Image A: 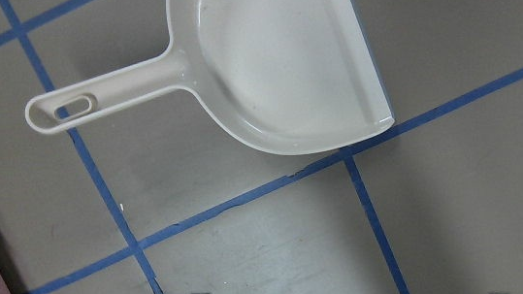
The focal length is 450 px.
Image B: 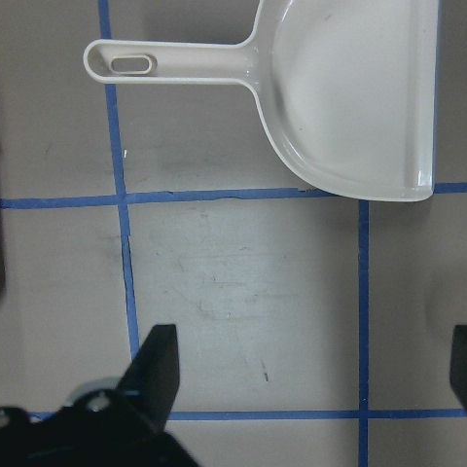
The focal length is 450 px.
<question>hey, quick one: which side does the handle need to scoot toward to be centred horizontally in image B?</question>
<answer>right</answer>
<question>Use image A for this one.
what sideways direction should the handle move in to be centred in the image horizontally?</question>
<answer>right</answer>
